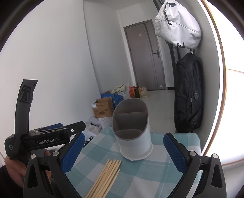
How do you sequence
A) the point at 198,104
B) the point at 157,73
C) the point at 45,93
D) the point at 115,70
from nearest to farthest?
the point at 198,104
the point at 45,93
the point at 115,70
the point at 157,73

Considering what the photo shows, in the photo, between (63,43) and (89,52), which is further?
(89,52)

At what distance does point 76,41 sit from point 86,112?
1068 mm

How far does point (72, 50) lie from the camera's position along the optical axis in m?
0.955

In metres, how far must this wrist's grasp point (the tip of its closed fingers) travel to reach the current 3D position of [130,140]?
0.114

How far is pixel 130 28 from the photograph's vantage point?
198.7 cm

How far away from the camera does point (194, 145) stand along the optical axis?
0.244m

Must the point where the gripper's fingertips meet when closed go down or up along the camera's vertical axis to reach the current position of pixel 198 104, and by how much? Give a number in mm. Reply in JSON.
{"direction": "up", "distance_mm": 41}

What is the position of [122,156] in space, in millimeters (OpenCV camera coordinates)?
(-8, 178, 293)

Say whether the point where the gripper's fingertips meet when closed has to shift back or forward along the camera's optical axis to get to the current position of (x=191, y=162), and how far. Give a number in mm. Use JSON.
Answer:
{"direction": "back", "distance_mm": 79}

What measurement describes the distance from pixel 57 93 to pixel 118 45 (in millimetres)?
1891

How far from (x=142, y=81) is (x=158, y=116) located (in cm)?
158.8

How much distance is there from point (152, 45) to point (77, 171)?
2.669 m

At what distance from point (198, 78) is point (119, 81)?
181.4 centimetres

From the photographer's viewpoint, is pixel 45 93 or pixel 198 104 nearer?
pixel 198 104

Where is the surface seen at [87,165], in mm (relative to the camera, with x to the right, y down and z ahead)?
(-135, 216, 267)

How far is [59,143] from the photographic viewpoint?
9.9 centimetres

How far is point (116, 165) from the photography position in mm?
258

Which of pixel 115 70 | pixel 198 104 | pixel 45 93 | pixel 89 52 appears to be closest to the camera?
pixel 198 104

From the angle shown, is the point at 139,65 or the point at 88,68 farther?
the point at 139,65

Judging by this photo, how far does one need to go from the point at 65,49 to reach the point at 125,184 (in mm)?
1378

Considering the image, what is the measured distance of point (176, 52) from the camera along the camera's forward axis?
96.0cm

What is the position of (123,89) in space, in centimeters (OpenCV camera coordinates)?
(-3.0, -26.8, 157.1)

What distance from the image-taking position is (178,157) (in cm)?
6.7

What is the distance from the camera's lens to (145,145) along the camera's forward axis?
254 millimetres

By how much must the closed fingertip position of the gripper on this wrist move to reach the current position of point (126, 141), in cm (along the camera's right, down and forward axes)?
(0.3, 5.8, 10.6)

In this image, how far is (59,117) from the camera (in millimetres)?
888
